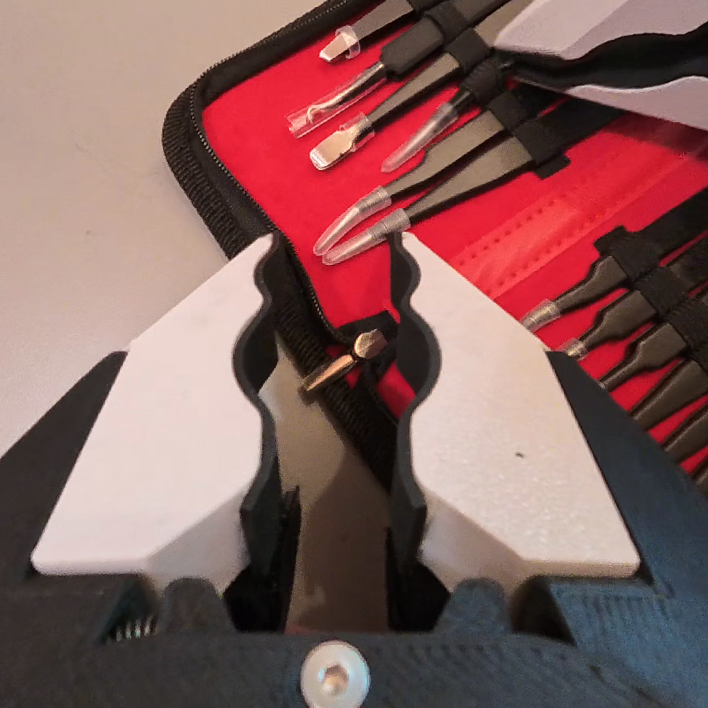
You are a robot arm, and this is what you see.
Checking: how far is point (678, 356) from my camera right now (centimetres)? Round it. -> 15 centimetres
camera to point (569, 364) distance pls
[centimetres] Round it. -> 9 centimetres
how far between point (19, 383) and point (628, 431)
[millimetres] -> 148 millimetres
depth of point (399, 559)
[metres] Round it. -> 0.14 metres
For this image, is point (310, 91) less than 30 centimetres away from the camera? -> Yes
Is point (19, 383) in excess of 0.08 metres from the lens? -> Yes
